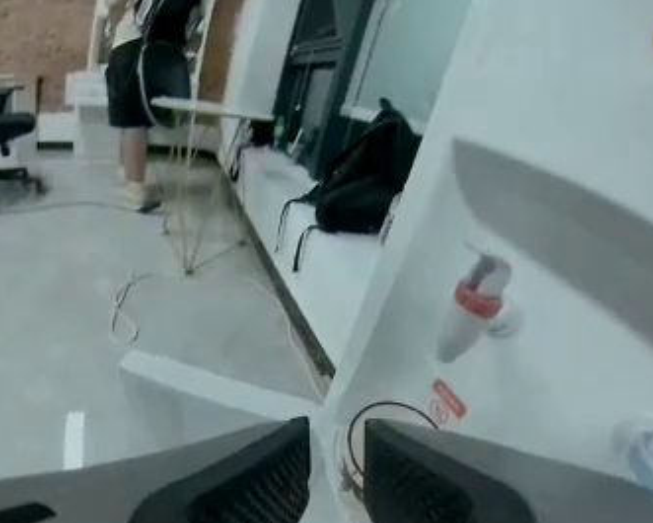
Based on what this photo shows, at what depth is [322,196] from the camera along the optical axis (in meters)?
1.06

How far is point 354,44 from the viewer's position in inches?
53.15

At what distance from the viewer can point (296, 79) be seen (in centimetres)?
217.5

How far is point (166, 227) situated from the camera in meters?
1.61

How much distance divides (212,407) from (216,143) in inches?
129.77

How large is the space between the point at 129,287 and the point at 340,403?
3.790ft

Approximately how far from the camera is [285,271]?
1.26 metres

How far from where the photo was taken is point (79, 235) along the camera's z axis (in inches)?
51.40

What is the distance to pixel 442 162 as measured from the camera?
183 mm

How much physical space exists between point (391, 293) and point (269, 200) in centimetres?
131.3

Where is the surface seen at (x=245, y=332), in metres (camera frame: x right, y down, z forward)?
(-0.302, 0.264, 1.070)

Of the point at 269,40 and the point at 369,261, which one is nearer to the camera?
the point at 369,261

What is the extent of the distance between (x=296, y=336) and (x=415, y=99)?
1077 mm

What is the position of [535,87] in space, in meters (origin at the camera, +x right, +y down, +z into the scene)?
(0.107, -0.090, 0.122)

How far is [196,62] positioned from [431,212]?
3.45 metres

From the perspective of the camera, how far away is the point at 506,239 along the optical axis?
17.7 cm

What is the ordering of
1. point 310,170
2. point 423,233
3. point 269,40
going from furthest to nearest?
point 269,40
point 310,170
point 423,233

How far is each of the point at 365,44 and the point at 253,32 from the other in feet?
4.03

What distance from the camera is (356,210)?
3.362 feet

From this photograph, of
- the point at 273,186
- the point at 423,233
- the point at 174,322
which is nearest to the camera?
the point at 423,233

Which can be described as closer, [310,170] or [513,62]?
[513,62]

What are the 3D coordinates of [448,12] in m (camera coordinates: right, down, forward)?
(0.472, -0.984, 0.926)
